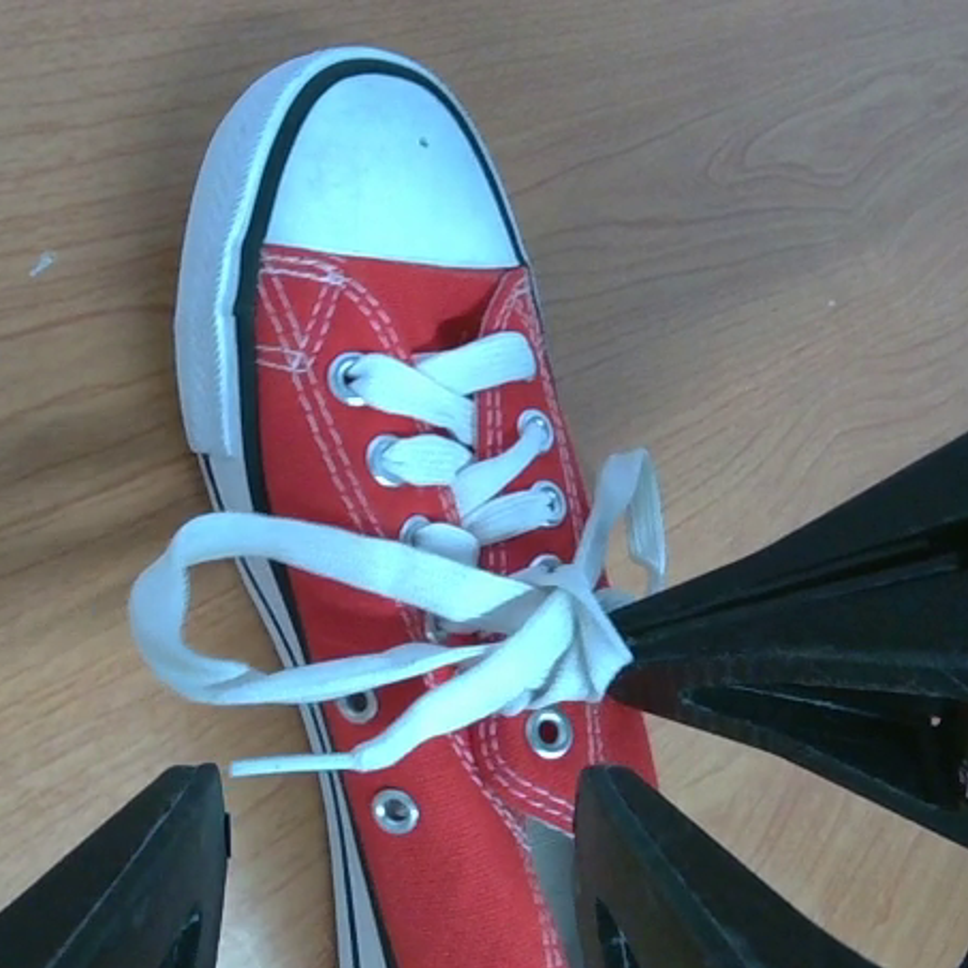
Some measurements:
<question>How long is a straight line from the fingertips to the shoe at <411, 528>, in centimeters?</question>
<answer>6.8</answer>
